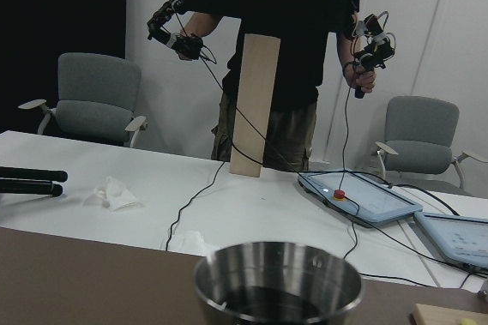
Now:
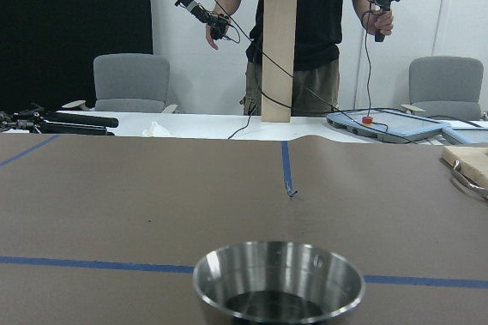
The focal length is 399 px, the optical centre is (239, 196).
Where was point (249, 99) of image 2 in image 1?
[220, 132]
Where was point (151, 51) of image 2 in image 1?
[123, 53]
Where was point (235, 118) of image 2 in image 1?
[202, 164]
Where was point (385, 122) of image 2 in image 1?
[357, 197]
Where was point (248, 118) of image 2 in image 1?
[215, 168]
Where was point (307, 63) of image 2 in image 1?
[284, 104]
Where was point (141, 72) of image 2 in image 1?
[110, 77]
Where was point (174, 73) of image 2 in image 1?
[146, 78]
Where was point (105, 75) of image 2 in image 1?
[70, 74]
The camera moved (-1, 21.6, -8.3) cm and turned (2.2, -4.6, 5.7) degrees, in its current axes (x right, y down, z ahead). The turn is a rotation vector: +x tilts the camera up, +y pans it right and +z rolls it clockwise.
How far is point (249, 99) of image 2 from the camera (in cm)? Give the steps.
Match in image 1: (220, 132)
Lens distortion: small
Without the rotation = (220, 132) rotated by (-2.2, 4.6, -5.7) degrees = (247, 148)
Shift in y = 148 − 99 = 49 px
Pixels from centre = 148 − 196 = -48 px
Depth = (focal length × move down − pixels from centre × move ahead) ÷ shift = (399 × 21.6 − (-48) × (-8.3)) ÷ 49 = (8618.4 − 398.4) ÷ 49 = 8220 ÷ 49 = 167.8 cm
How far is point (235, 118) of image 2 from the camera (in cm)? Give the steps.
Match in image 1: (202, 164)
Lens distortion: small
Without the rotation = (202, 164) rotated by (-2.2, 4.6, -5.7) degrees = (232, 182)
Shift in y = 182 − 118 = 64 px
Pixels from centre = 182 − 196 = -14 px
Depth = (focal length × move down − pixels from centre × move ahead) ÷ shift = (399 × 21.6 − (-14) × (-8.3)) ÷ 64 = (8618.4 − 116.2) ÷ 64 = 8502.2 ÷ 64 = 132.8 cm
